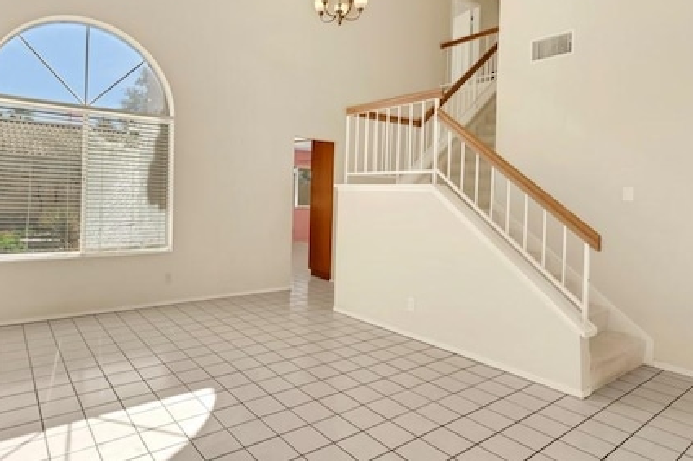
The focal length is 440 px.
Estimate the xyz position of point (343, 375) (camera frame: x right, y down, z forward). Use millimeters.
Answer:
(-54, 1084, 3441)

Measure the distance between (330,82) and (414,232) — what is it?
10.5 feet

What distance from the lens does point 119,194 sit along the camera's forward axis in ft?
15.4

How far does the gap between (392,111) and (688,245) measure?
3.81m

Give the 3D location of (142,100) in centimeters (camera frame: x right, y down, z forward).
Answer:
(-242, -154, 477)

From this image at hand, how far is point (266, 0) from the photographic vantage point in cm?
561

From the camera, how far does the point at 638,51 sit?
415cm

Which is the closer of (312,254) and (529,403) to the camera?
(529,403)

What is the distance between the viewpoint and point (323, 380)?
10.9 ft

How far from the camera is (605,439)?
2869 millimetres

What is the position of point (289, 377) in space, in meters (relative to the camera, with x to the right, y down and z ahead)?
(-0.45, 1.08, 3.33)

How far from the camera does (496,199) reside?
516 centimetres

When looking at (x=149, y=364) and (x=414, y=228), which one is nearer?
(x=149, y=364)

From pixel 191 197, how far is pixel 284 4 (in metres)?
3.00

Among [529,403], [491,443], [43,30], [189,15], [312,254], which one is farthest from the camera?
[312,254]

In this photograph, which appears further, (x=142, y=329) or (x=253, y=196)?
(x=253, y=196)

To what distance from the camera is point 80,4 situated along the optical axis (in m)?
4.13

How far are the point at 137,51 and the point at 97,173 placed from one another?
4.92ft

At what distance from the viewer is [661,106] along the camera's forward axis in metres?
4.06

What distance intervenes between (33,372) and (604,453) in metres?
3.72

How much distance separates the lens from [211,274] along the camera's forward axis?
5476 millimetres

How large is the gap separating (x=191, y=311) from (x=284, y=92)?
3.19 meters

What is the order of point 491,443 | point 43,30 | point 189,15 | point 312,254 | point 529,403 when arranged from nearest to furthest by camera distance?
point 491,443
point 529,403
point 43,30
point 189,15
point 312,254
